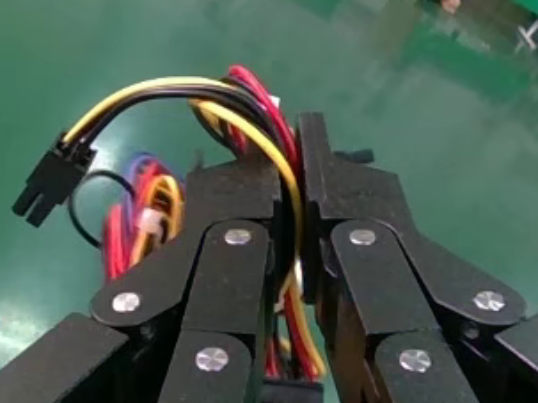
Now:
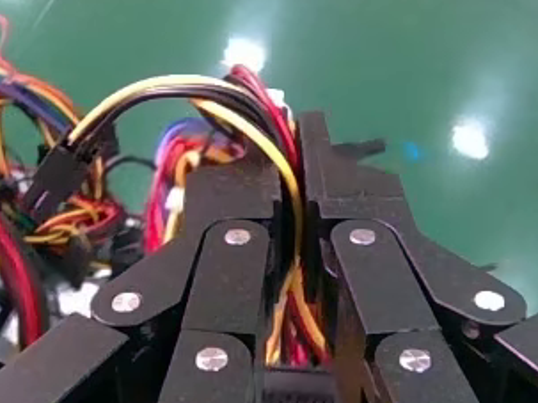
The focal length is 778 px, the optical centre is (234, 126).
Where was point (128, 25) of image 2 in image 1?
out of view
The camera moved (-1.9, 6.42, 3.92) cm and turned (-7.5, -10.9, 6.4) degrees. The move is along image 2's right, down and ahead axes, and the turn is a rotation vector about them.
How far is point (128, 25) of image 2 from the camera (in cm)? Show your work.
In image 1: out of view, so can't triangulate
Estimated depth ≈ 233.5 cm
